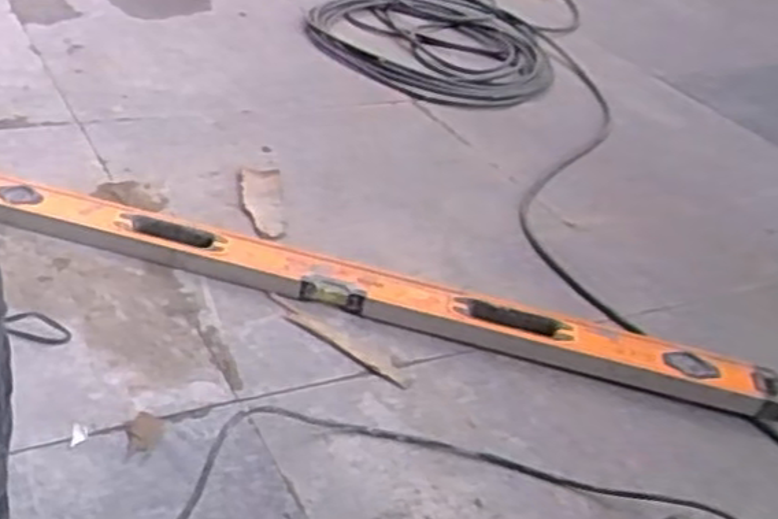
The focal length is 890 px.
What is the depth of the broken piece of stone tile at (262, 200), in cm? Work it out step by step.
Endpoints: (258, 170), (265, 238)
Actual size ≈ 9.4 cm
Size in pixels = √((265 − 258)² + (238 − 170)²) = 68 px
Distance from the camera = focal length × actual size / size in pixels = 890 × 9.4 / 68 = 123.0 cm
